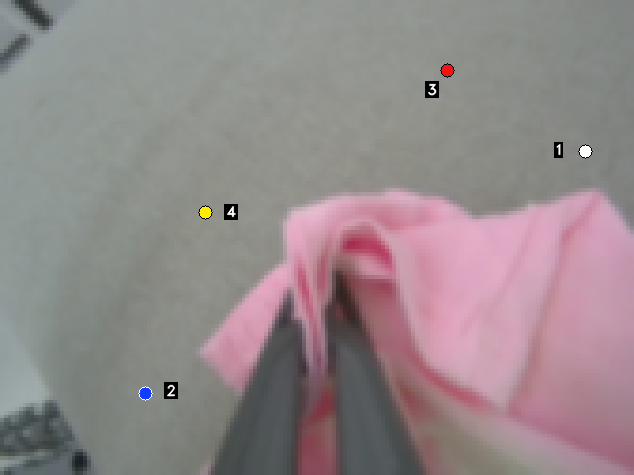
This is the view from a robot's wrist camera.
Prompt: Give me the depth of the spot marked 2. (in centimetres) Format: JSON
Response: {"estimate_cm": 17.5}

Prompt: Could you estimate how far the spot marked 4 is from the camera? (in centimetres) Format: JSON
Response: {"estimate_cm": 19.4}

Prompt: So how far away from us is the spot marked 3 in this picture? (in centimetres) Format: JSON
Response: {"estimate_cm": 20.0}

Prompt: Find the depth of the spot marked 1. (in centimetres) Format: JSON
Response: {"estimate_cm": 16.2}

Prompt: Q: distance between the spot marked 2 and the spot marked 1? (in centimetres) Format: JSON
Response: {"estimate_cm": 26.3}

